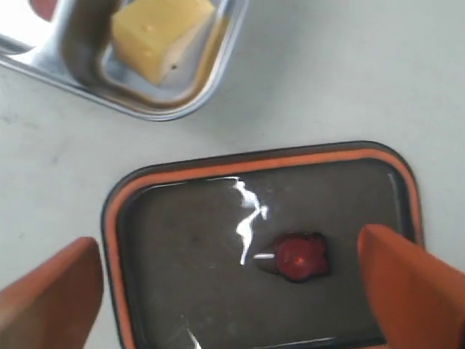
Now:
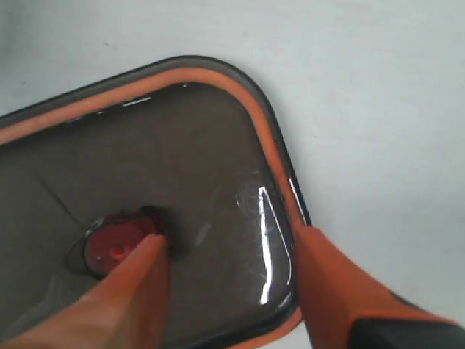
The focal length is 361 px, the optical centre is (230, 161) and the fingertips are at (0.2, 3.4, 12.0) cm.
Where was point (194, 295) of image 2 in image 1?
[331, 305]
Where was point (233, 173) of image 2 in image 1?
[380, 222]
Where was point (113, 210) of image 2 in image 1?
[294, 231]
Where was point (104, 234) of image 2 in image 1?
[291, 245]
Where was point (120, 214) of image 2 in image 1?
[298, 234]
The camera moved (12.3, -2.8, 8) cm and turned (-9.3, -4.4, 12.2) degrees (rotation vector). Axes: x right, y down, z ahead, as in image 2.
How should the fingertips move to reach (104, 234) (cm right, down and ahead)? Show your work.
Match in image 1: (291, 245)
Lens distortion: small
With the camera's turn undone = (291, 245) rotated by (9.3, 4.4, -12.2) degrees = (328, 169)
Shift in x = 328 - 104 = 224 px
Pixels from centre = 328 - 230 = 98 px
Depth = (focal length * move right - pixels from centre * move ahead) / shift = (361 * 12.3 - 98 * 8) / 224 = (4440.3 - 784) / 224 = 3656.3 / 224 = 16.3 cm
Right of the camera = (x - centre x) * depth / focal length = (104 - 230) * 16.3 / 361 = -5.7 cm
Down from the camera = (y - centre y) * depth / focal length = (234 - 161) * 16.3 / 361 = 3.3 cm
From the fingertips = (right, down, depth) - fingertips = (-5.7, 3.3, 16.3) - (0.2, 3.4, 12.0) = (-5.9, -0.1, 4.3) cm
Would the fingertips close on that exact spot? no
